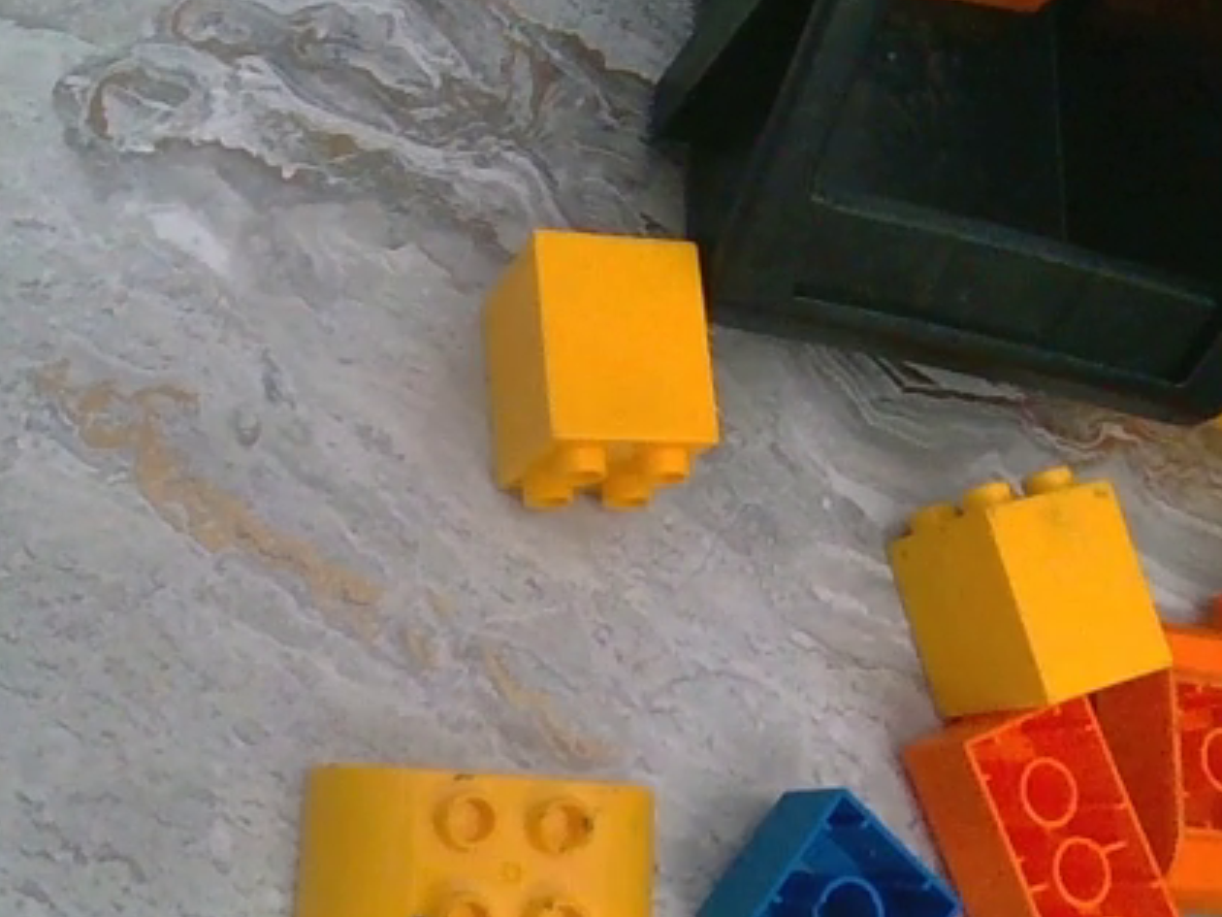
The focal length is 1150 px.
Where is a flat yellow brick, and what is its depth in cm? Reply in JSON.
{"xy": [475, 871], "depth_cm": 18.5}
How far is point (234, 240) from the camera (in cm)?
21.6
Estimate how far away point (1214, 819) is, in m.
0.228
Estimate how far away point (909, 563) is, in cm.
23.7
